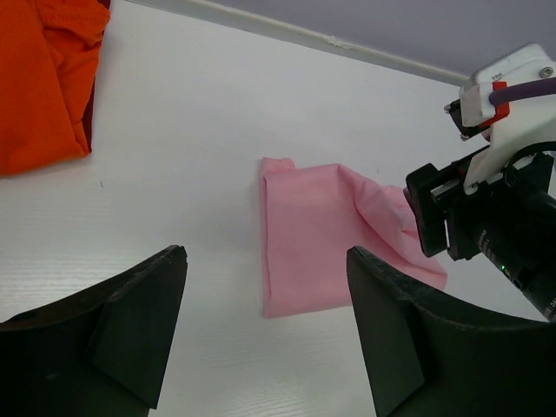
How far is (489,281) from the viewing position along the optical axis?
0.53 meters

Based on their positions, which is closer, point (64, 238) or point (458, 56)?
point (64, 238)

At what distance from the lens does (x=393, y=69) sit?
0.57m

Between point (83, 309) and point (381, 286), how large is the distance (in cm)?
7.7

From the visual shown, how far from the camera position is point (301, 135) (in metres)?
0.47

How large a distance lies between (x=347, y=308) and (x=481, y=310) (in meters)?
0.36

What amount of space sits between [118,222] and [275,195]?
0.593 feet

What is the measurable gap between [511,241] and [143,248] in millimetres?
321

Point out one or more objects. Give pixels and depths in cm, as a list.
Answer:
- orange t-shirt (39, 77): 30.8 cm

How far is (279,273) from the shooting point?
39.5cm

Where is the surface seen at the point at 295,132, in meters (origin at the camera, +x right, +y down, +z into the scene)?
(0.021, -0.110, 0.463)

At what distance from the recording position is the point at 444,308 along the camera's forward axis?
76mm

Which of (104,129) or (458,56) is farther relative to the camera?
(458,56)

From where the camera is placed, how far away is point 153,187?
1.223ft

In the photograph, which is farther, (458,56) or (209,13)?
(458,56)

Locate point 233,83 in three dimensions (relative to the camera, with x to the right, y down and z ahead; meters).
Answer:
(-0.062, -0.171, 0.446)

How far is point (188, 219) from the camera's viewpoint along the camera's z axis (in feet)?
1.24

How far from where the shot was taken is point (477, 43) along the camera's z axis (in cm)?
57.6
